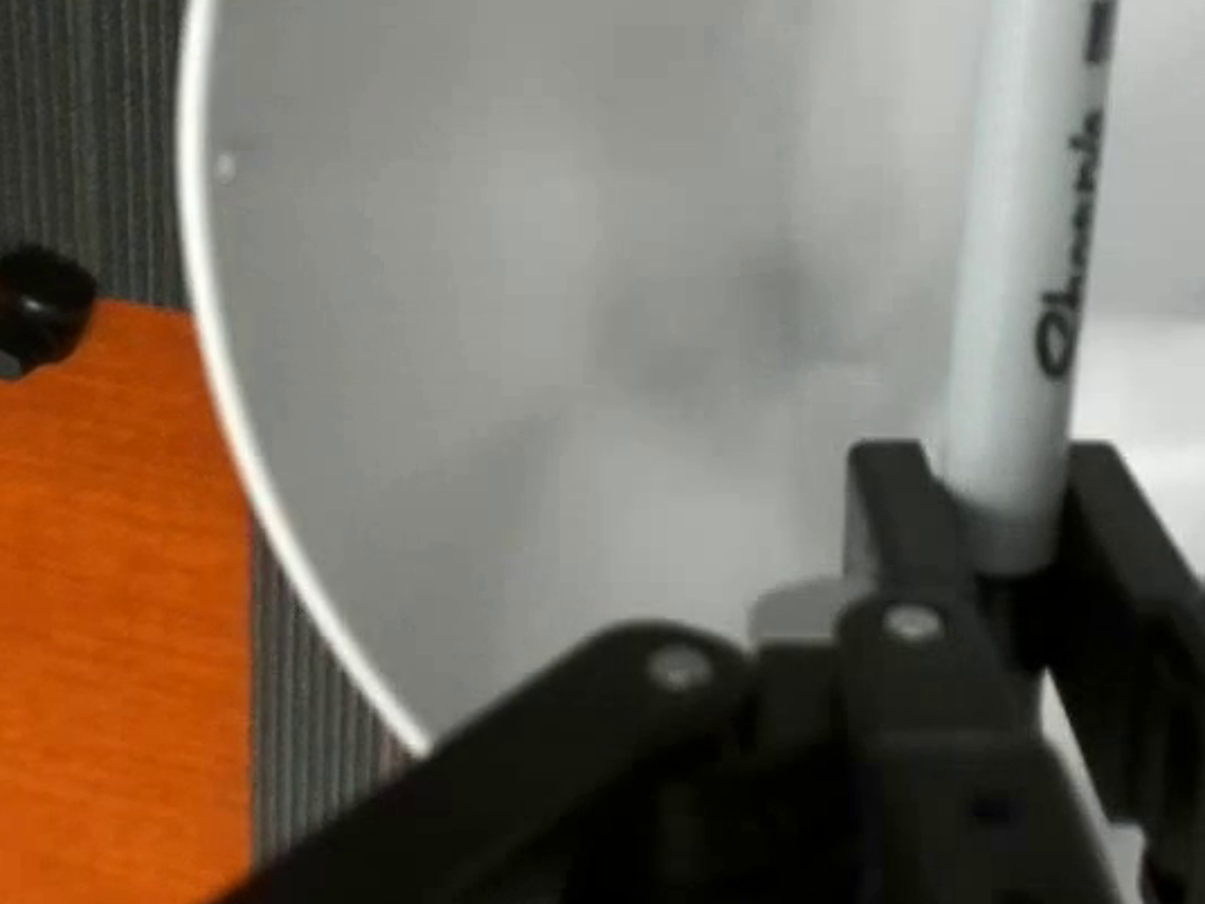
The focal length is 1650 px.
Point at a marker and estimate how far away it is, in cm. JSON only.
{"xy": [1053, 73], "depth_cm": 14.3}
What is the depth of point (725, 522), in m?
0.200
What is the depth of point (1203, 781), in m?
0.119
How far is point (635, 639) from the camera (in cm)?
12.1
